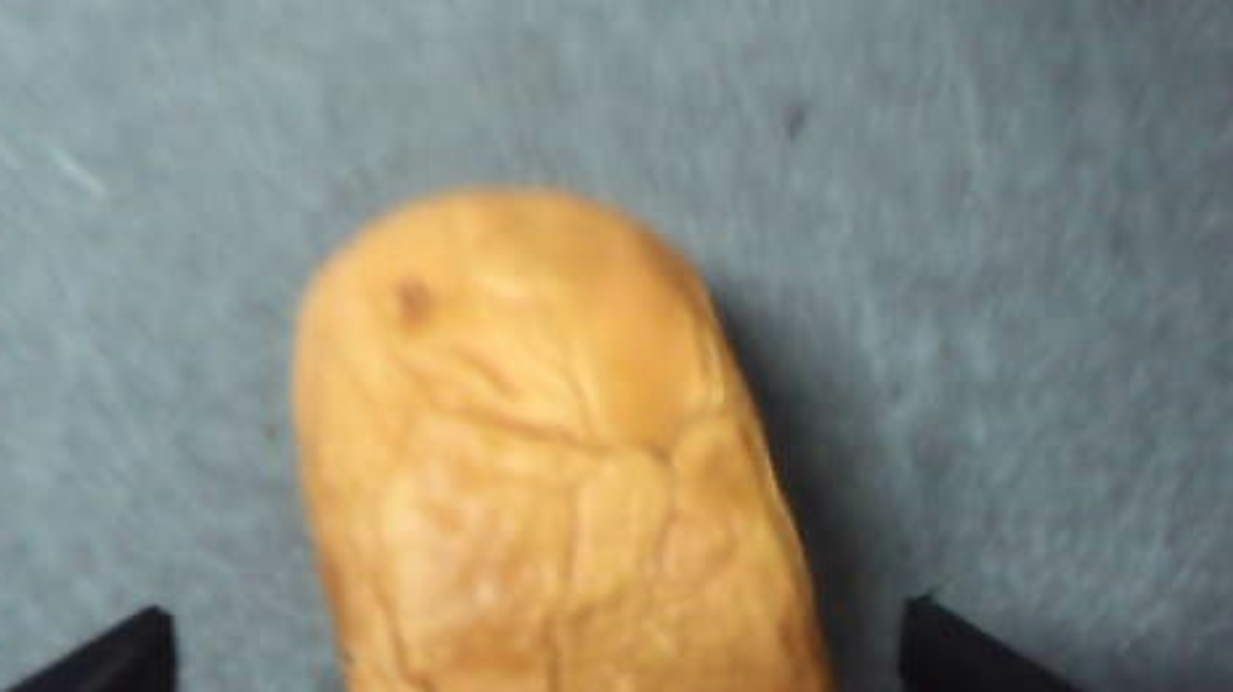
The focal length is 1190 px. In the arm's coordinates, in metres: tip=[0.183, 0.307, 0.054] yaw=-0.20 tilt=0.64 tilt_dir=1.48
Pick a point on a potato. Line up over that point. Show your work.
Potato: at (568, 600)
Where the gripper would land: (545, 643)
Gap right in the image ≈ 0.003 m
Gap up in the image ≈ 0.003 m
Image right, in the arm's axes = (cos(yaw), sin(yaw)) = (cos(-0.20), sin(-0.20)) = (0.980, -0.199)
Image up, in the arm's axes = (-sin(yaw), cos(yaw)) = (0.199, 0.980)
Move = gap right × image right + gap up × image up = 0.003 × (0.980, -0.199) + 0.003 × (0.199, 0.980) = (0.004, 0.002) m
Goal = tip + move = (0.183, 0.307) + (0.004, 0.002) = (0.187, 0.309) m
Distance to move = √(0.004² + 0.002²) = 0.004 m
Lined up before the move (within 0.02 m)? 0.004 < 0.02, so yes
